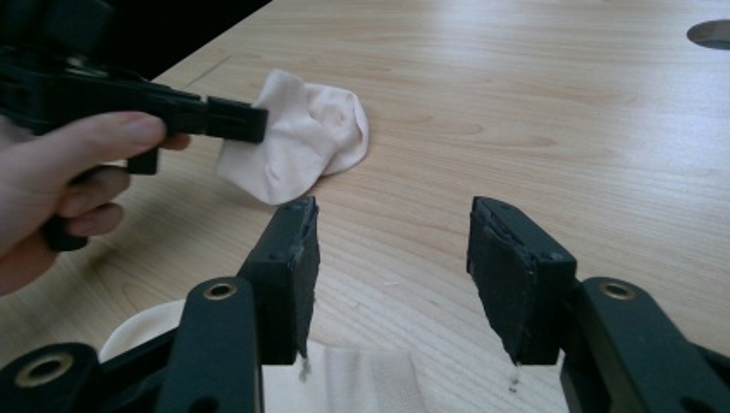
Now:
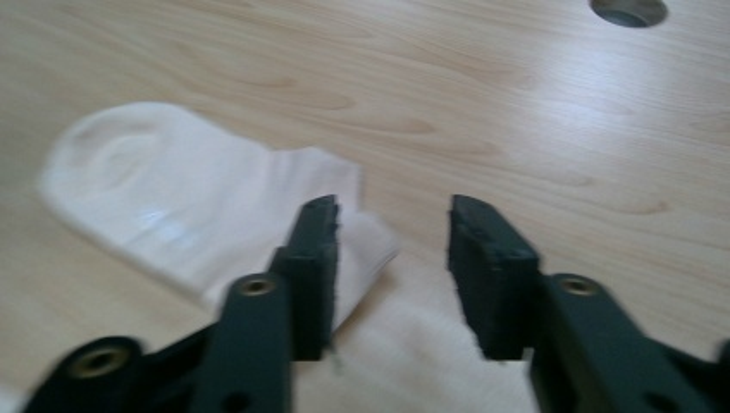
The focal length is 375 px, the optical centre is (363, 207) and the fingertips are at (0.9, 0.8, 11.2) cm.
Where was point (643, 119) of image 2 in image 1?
out of view
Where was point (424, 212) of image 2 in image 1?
[559, 201]
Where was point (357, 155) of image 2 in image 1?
[493, 164]
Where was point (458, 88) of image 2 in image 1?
[572, 111]
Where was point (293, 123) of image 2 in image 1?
[438, 145]
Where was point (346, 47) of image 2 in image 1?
[470, 90]
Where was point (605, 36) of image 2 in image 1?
[706, 60]
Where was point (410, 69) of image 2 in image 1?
[527, 101]
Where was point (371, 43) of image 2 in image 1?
[490, 86]
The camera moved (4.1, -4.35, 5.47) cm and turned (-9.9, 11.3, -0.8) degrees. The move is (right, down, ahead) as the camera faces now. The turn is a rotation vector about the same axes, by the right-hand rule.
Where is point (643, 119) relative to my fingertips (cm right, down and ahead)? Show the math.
Match in image 1: out of view, so can't triangulate
Depth ≈ 19.8 cm
Right of the camera = (x - centre x) * depth / focal length = (643 - 363) * 19.8 / 375 = 14.8 cm
Down from the camera = (y - centre y) * depth / focal length = (119 - 207) * 19.8 / 375 = -4.6 cm
From the fingertips = (right, down, depth) - fingertips = (14.8, -4.6, 19.8) - (0.9, 0.8, 11.2) = (13.9, -5.4, 8.6) cm
Between the fingers? no
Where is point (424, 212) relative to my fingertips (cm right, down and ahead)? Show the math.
Match in image 1: (559, 201)
Lens distortion: small
With the camera's turn undone = (559, 201) rotated by (9.9, -11.3, 0.8) degrees = (475, 140)
Disparity in y = 140 - 212 = -72 px
Pixels from centre = 140 - 207 = -67 px
Depth = (focal length * move down - pixels from centre * move ahead) / disparity = (375 * (-4.35) - (-67) * 5.47) / (-72) = (-1631.25 - (-366.49)) / (-72) = -1264.76 / (-72) = 17.6 cm
Right of the camera = (x - centre x) * depth / focal length = (424 - 363) * 17.6 / 375 = 2.9 cm
Down from the camera = (y - centre y) * depth / focal length = (212 - 207) * 17.6 / 375 = 0.2 cm
From the fingertips = (right, down, depth) - fingertips = (2.9, 0.2, 17.6) - (0.9, 0.8, 11.2) = (2.0, -0.6, 6.4) cm
Between the fingers? no
